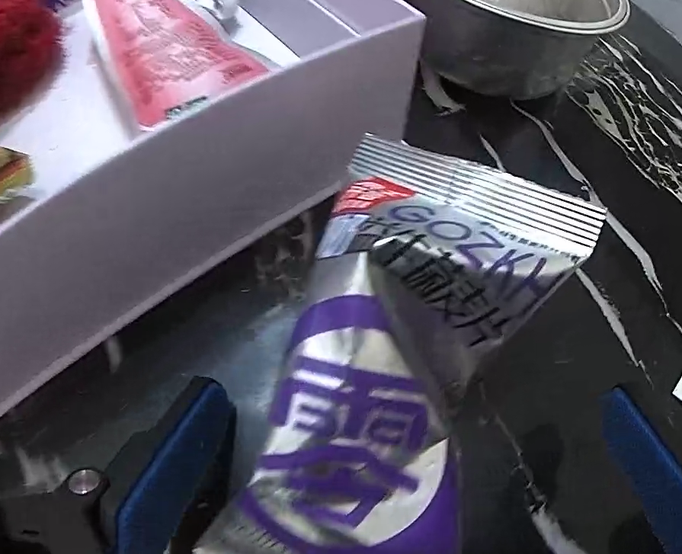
1. is the pink tube at column 162, row 37 nearer to camera compared to the lavender box at column 170, row 220
Format: JSON
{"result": false}
2. Which one is less deep in the scene, the spot at column 40, row 306 or the spot at column 543, row 328? Format: JSON
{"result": "spot at column 40, row 306"}
3. Work out how far the metal pot at column 513, row 14 is from the camera's viewpoint. [millimetres] Roughly is fine. Format: JSON
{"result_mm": 130}
4. Guess how far the spot at column 220, row 255 is from the lens. [millimetres] Roughly is fine. Format: JSON
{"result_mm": 144}
5. Work out how far the pink tube at column 162, row 37 is from the lavender box at column 170, row 220. [millimetres] Roughly is fine. Format: JSON
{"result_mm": 87}
6. How distant is the spot at column 543, row 328 from the metal pot at column 513, row 14? [millimetres] Roughly is fine. Format: JSON
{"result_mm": 105}
7. Is the distance from the camera to the spot at column 25, row 203 smaller than the distance from the camera to the spot at column 180, row 124? Format: JSON
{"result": false}
8. Estimate the real-world distance between the spot at column 25, row 203 and the spot at column 365, row 383. [millimetres] Roughly is fine. Format: JSON
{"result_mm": 150}
